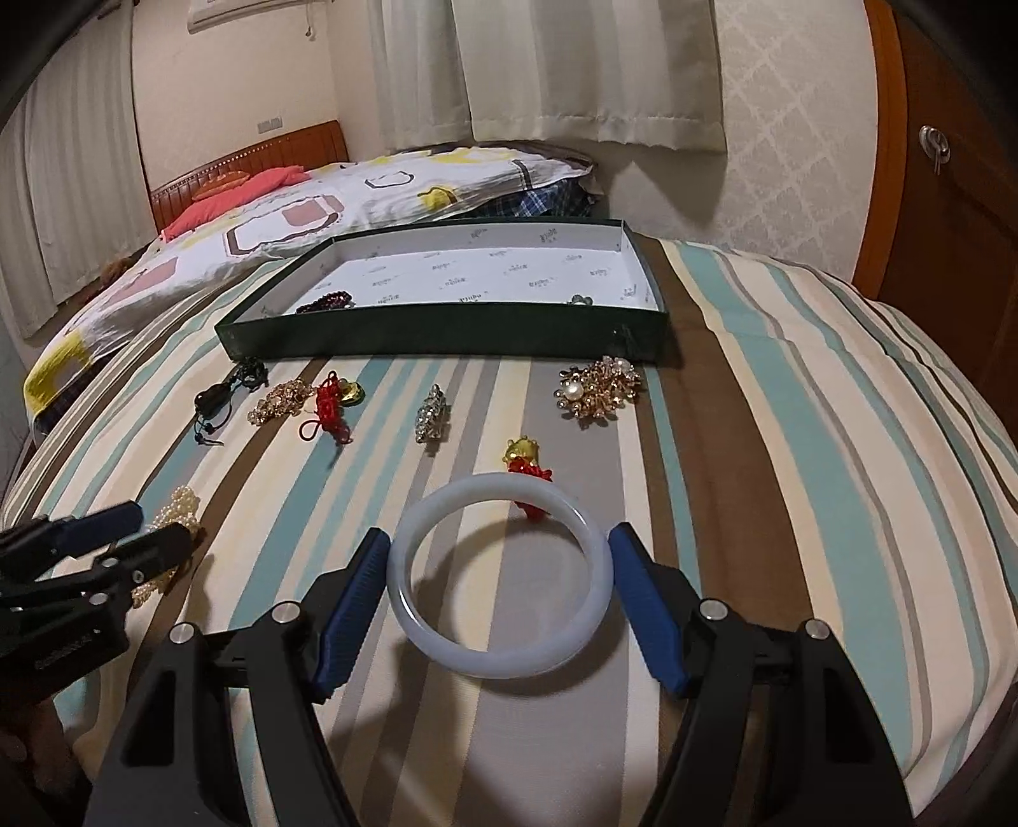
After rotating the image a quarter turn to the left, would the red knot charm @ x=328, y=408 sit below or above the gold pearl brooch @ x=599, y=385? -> Below
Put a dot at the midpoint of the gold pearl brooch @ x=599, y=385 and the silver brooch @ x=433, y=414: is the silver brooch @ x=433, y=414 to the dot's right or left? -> Left
